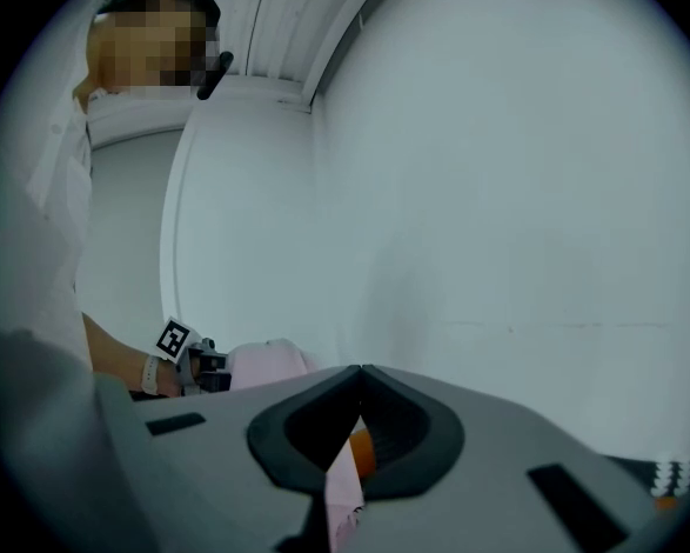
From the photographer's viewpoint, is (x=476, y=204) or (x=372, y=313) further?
(x=372, y=313)

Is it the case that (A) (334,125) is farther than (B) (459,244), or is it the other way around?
(A) (334,125)

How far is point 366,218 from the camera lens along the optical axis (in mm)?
792

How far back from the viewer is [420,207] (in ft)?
1.71

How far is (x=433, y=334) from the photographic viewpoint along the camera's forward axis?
505 mm

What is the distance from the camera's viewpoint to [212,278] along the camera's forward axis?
925mm

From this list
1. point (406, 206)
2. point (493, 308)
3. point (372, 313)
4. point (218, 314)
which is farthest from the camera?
point (218, 314)

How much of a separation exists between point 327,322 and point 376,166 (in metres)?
0.97

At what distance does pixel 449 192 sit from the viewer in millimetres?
421

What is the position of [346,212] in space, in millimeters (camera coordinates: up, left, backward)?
(351, -4, -943)

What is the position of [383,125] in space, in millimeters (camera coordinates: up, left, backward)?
(649, -154, -618)

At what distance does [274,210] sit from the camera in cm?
111.0

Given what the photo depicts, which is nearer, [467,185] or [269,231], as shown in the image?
[467,185]

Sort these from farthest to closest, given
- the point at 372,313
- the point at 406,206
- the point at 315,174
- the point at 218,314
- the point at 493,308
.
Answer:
the point at 315,174 > the point at 218,314 > the point at 372,313 > the point at 406,206 > the point at 493,308

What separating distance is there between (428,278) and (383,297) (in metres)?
0.24

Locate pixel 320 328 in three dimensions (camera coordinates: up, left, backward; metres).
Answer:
(-0.350, 0.168, -1.164)

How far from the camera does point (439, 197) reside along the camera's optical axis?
45.5cm

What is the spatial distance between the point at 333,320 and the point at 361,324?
34.0 cm

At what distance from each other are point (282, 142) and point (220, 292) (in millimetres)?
1156

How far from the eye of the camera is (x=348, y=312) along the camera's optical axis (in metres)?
0.99

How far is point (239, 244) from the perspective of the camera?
3.301 feet

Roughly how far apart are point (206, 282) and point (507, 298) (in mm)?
1321

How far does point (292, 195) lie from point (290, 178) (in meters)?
0.14
